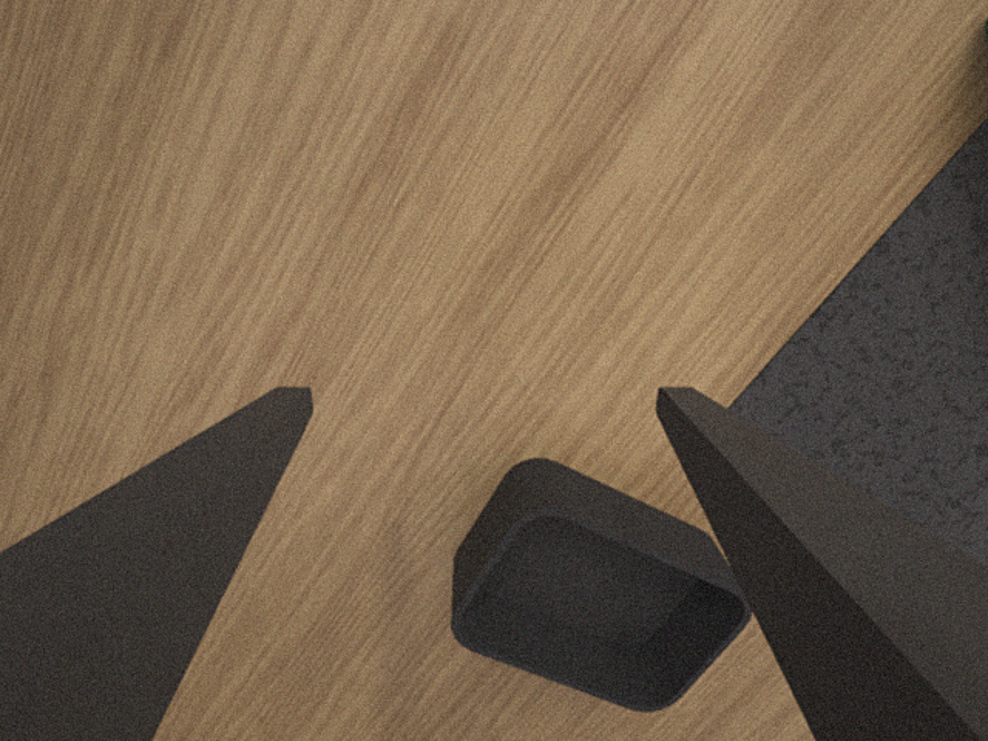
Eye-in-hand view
- With 13cm more along my pointing direction, would I still be short of the tray @ <593, 588>?
Options: Yes | No
- No
- How far forward, along the gripper's axis, is the surface at <511, 720> from the tips of the jaws?
Options: 7cm | 4cm | 10cm
- 7cm
- The surface at <139, 159> — how far ahead of the fingertips along the approach axis?
Options: 3cm | 15cm | 7cm
- 7cm
